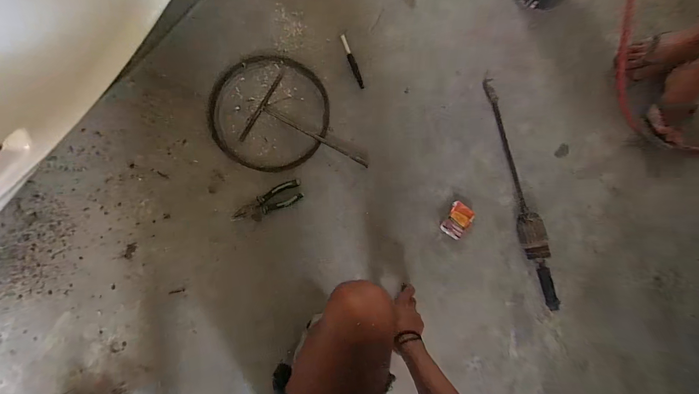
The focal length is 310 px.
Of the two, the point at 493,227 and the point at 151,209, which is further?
the point at 493,227

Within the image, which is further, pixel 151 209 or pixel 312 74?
pixel 312 74

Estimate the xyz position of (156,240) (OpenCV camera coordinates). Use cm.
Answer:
(-43.3, 9.6, 69.6)

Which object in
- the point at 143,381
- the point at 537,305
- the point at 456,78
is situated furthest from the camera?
the point at 456,78

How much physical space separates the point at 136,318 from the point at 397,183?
0.662 metres

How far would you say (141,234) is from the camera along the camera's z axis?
0.696m

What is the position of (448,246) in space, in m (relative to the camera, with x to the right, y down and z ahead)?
(0.238, 0.118, 0.749)

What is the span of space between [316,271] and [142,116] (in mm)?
543

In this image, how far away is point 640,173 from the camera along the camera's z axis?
1.723 ft

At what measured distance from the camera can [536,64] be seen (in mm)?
916

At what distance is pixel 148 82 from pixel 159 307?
51.5 centimetres

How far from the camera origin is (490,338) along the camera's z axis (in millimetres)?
732

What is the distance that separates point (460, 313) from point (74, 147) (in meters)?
0.979

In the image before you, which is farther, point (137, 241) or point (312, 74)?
point (312, 74)

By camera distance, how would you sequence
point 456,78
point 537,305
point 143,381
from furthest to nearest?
point 456,78, point 537,305, point 143,381

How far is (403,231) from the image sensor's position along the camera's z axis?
0.761m

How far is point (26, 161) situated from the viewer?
384 millimetres

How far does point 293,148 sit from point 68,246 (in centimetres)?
54.1

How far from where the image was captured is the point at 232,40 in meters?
0.779

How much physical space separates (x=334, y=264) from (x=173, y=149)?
46.1 centimetres

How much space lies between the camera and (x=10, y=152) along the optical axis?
0.366 m

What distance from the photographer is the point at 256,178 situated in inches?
28.84

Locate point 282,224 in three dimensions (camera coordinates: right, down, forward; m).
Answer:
(-0.158, 0.064, 0.730)
